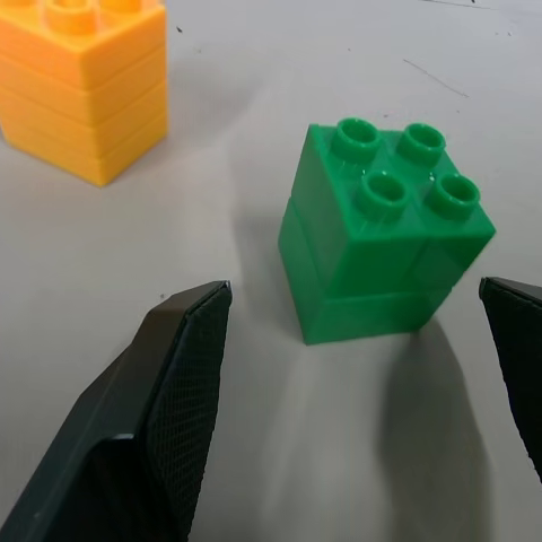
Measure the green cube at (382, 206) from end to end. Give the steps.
Real size ≈ 4.8 cm
Edge pixels: (372, 126), (399, 332)
Size in pixels = sqrt((399 - 372)^2 + (332 - 126)^2) = 208 px
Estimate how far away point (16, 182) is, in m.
0.112
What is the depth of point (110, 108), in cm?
10.5
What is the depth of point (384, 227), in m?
0.079
